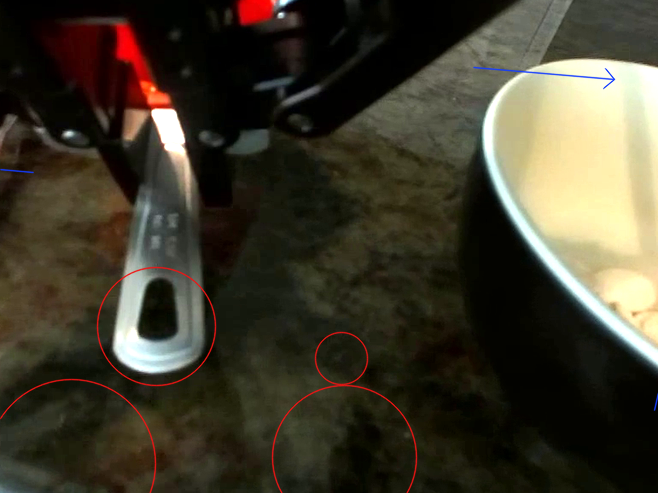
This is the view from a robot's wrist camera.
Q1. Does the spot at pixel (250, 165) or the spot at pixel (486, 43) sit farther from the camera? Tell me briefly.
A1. The more distant is the spot at pixel (486, 43).

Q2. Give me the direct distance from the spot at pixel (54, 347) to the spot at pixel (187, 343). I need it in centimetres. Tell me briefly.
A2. About 3.2 cm apart.

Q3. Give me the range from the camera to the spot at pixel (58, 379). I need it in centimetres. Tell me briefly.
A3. 14.1 cm or so.

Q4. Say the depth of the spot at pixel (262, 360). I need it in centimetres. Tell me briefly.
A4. 15.8 cm from the camera.

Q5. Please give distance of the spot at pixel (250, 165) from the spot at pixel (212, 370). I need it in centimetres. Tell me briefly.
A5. Around 8.0 cm, point to point.

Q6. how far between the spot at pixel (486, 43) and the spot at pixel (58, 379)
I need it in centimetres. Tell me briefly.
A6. Estimated: 25.9 cm.

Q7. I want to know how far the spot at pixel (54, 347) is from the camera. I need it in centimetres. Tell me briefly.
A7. Roughly 14.6 cm from the viewpoint.

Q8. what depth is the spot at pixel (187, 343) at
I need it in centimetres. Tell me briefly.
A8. The spot at pixel (187, 343) sits about 14.8 cm away.

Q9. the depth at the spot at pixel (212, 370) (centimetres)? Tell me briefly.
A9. Looks like 15.2 cm.

